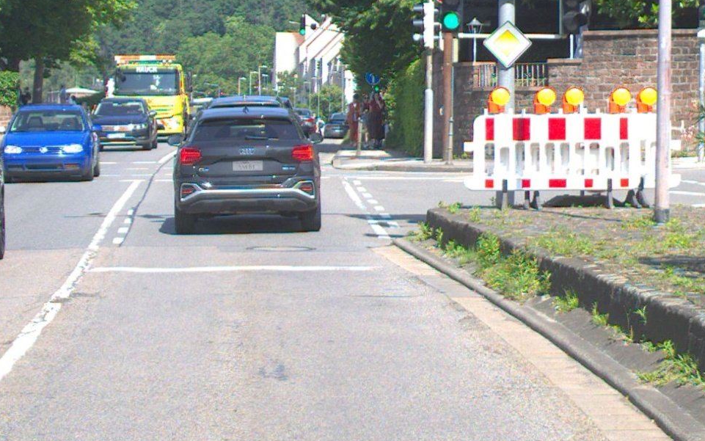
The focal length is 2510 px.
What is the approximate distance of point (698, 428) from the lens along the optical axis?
38.5ft

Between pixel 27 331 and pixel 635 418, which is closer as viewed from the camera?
pixel 635 418

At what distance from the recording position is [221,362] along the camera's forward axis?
15.2 m

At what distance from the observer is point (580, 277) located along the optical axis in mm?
18954

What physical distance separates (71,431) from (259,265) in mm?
11595

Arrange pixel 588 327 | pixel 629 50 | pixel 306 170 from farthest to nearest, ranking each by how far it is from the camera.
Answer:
pixel 629 50 → pixel 306 170 → pixel 588 327

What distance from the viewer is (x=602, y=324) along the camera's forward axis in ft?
55.7

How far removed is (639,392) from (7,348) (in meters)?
4.61

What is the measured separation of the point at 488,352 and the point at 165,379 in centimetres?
241

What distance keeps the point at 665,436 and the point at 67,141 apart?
35.5 m

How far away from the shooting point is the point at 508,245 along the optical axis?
885 inches

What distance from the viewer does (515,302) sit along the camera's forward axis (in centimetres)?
1953

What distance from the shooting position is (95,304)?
19274 millimetres

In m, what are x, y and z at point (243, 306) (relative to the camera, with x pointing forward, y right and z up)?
(19.16, -0.82, -0.64)

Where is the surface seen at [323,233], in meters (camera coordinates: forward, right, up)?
(29.09, -0.33, -0.15)

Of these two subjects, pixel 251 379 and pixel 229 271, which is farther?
pixel 229 271

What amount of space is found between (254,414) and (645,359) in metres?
3.04

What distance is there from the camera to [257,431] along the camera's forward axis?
1198 centimetres

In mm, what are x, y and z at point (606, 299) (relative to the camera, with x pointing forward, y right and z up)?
(17640, 1786, -555)

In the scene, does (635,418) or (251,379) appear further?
(251,379)

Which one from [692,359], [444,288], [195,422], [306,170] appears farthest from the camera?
[306,170]

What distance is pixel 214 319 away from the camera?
712 inches

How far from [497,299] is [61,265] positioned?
583cm
